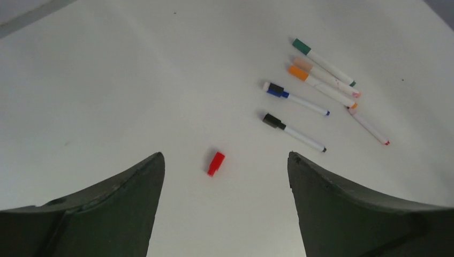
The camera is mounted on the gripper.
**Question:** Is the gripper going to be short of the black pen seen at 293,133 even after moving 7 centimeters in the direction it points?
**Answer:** yes

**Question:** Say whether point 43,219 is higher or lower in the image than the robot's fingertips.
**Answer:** lower

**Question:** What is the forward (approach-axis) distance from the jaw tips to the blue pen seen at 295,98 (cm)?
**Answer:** 18.0 centimeters

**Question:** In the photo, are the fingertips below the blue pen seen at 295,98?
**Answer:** yes

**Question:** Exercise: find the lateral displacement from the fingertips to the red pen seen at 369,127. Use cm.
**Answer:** 22.8 centimeters to the right

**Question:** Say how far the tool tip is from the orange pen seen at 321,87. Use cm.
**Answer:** 27.3 centimeters

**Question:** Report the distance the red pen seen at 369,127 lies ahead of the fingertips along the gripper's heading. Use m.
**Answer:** 0.152 meters

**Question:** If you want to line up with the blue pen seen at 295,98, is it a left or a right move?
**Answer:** right

